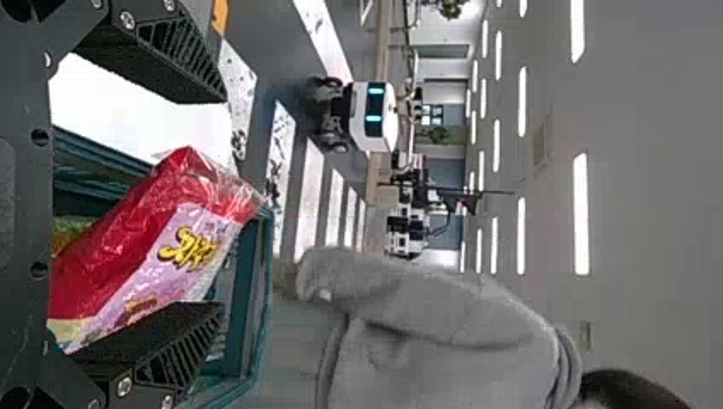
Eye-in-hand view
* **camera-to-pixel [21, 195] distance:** 0.1 m.
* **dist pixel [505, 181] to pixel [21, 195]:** 8.2 m.
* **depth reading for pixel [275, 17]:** 2.6 m.
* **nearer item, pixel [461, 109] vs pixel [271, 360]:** Pixel [271, 360].
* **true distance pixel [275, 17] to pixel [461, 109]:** 9.4 m.
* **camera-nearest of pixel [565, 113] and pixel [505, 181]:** Pixel [565, 113].
